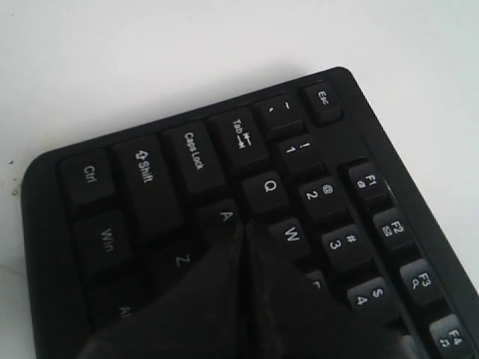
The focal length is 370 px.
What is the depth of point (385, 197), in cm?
13.7
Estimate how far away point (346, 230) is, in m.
0.130
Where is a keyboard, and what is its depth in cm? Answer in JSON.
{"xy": [296, 156], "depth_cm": 14.0}
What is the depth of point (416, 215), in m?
0.136
